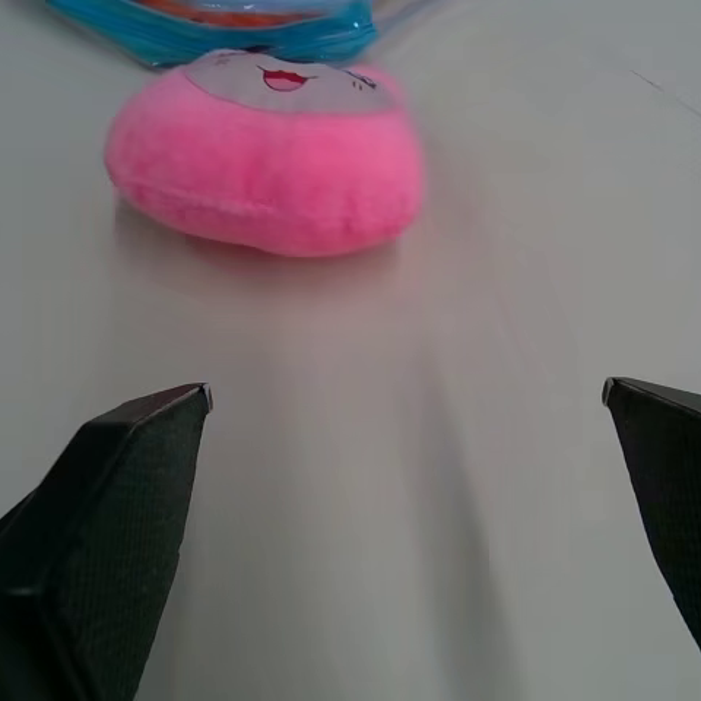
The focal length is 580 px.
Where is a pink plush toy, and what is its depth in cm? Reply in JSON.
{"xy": [270, 154], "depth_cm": 16.1}
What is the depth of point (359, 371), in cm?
18.4
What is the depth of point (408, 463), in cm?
16.7
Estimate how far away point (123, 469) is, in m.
0.067
